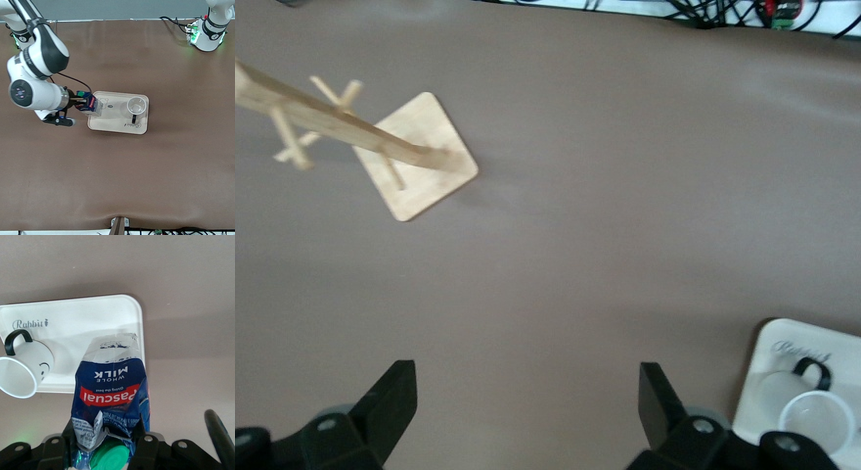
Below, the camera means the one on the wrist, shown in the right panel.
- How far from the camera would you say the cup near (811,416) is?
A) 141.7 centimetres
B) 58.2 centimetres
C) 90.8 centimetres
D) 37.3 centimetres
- B) 58.2 centimetres
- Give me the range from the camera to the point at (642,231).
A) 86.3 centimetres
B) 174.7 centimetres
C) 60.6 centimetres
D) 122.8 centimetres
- C) 60.6 centimetres
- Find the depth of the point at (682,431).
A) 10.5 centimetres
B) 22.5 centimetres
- A) 10.5 centimetres
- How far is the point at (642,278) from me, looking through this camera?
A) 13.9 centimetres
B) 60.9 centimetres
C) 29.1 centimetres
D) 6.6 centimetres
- B) 60.9 centimetres
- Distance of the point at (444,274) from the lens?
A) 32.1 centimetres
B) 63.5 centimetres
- B) 63.5 centimetres
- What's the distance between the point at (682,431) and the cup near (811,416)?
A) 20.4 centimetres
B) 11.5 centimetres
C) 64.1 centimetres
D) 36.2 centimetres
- C) 64.1 centimetres
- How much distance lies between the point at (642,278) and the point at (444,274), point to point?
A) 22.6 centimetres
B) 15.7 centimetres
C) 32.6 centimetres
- C) 32.6 centimetres
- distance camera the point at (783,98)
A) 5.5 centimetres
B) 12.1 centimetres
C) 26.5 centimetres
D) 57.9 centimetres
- D) 57.9 centimetres
